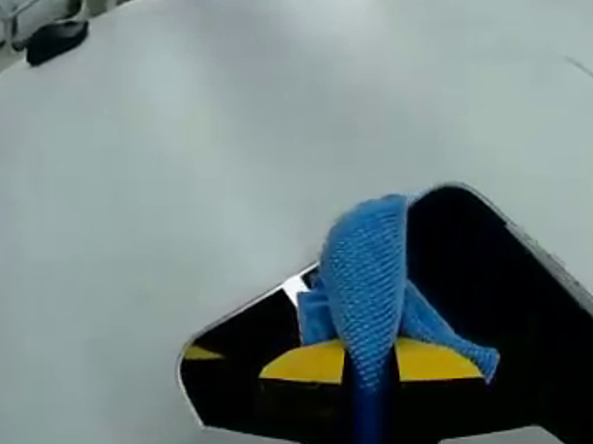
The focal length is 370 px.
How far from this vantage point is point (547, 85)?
216 millimetres

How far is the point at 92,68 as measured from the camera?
30.6 centimetres

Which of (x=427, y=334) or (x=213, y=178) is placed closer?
(x=427, y=334)

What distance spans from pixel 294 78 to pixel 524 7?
303mm

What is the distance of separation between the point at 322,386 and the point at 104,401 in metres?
0.113

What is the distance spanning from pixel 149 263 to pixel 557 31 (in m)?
0.415

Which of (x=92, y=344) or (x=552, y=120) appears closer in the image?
(x=92, y=344)

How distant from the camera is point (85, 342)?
0.490 ft

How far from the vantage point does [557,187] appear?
165 mm

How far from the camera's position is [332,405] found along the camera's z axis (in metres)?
0.076

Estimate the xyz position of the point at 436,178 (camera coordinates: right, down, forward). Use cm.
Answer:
(7.3, -2.2, 18.0)

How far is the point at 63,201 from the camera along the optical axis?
0.204m

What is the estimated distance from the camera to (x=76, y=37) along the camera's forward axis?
1.145 feet

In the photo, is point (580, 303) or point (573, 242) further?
point (573, 242)

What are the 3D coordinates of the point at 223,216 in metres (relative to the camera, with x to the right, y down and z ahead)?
(-0.037, -0.002, 0.182)

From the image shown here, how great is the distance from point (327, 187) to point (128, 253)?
0.110 meters

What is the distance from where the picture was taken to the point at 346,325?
0.107 m

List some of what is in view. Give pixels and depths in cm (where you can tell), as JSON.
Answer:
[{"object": "dark rectangular glass", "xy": [538, 361]}, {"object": "white table", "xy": [296, 101], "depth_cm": 22.9}, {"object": "blue cleaning cloth", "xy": [367, 284], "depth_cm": 11.1}]
